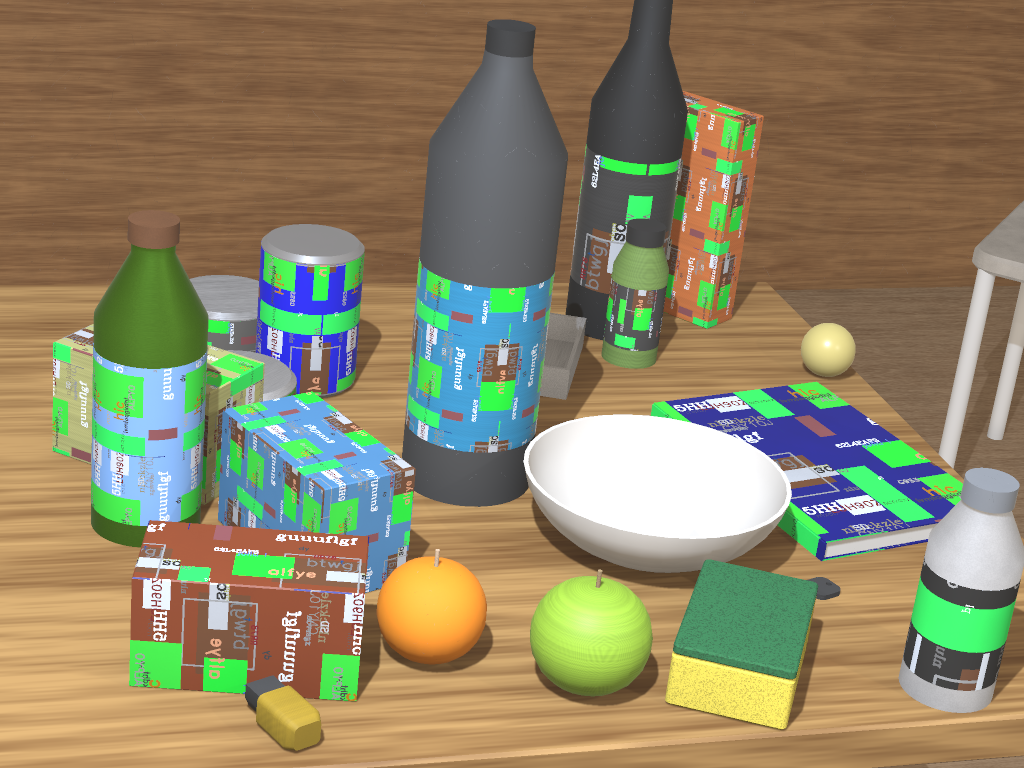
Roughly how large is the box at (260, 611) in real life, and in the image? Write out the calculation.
True size ≈ 12.2 cm
Edges: (131, 602), (362, 619)
Size in the image = √((362 - 131)² + (619 - 602)²) = 232 px
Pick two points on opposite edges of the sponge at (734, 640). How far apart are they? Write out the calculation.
True size ≈ 7.0 cm
Edges: (679, 628), (803, 657)
Size in the image = √((803 - 679)² + (657 - 628)²) = 127 px
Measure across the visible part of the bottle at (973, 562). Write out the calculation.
True size ≈ 14.2 cm
Edges: (941, 709), (994, 469)
Size in the image = √((994 - 941)² + (709 - 469)²) = 246 px
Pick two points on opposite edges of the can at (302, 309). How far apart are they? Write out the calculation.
True size ≈ 7.2 cm
Edges: (258, 306), (359, 314)
Size in the image = √((359 - 258)² + (314 - 306)²) = 101 px
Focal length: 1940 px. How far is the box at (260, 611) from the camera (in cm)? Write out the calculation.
Depth = focal length · true size / size in the image = 1940 · 12.2 / 232 = 102.0 cm
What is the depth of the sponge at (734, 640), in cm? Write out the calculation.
Depth = focal length · true size / size in the image = 1940 · 7.0 / 127 = 106.9 cm
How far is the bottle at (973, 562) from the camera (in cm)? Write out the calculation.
Depth = focal length · true size / size in the image = 1940 · 14.2 / 246 = 112.0 cm
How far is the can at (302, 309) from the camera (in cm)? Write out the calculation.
Depth = focal length · true size / size in the image = 1940 · 7.2 / 101 = 138.3 cm
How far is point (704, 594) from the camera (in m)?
1.122
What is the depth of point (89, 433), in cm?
126.7
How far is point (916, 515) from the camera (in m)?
1.299
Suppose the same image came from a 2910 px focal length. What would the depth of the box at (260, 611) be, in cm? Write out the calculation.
Depth = focal length · true size / size in the image = 2910 · 12.2 / 232 = 153.0 cm
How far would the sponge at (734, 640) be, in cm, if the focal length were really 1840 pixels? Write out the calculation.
Depth = focal length · true size / size in the image = 1840 · 7.0 / 127 = 101.4 cm
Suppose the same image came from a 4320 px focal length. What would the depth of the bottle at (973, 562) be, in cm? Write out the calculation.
Depth = focal length · true size / size in the image = 4320 · 14.2 / 246 = 249.4 cm
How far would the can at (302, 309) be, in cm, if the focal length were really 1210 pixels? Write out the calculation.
Depth = focal length · true size / size in the image = 1210 · 7.2 / 101 = 86.3 cm
